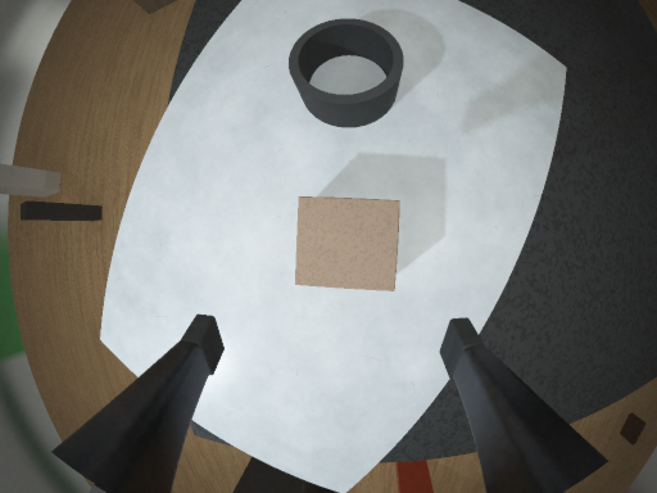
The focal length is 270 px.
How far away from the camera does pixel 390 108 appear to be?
0.713ft

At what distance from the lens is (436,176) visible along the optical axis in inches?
8.50

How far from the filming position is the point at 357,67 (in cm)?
21.8

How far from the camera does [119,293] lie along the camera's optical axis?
10.51 inches

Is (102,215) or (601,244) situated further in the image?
(102,215)

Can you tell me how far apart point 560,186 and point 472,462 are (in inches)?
71.62

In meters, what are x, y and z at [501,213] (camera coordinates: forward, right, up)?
(0.210, 0.159, 0.030)

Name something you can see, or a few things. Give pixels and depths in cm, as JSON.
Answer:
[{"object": "box", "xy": [347, 243], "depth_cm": 18.5}]

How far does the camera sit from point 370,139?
8.72 inches

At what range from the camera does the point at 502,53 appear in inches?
7.72

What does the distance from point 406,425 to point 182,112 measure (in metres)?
0.420

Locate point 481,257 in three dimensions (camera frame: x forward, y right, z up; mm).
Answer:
(214, 139, -10)

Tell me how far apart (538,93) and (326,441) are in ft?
1.481

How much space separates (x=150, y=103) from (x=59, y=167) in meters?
1.266

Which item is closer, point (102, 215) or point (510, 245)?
point (510, 245)

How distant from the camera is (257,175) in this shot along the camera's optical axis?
0.236m

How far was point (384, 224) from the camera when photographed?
0.593 ft

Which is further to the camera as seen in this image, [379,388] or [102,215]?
[102,215]
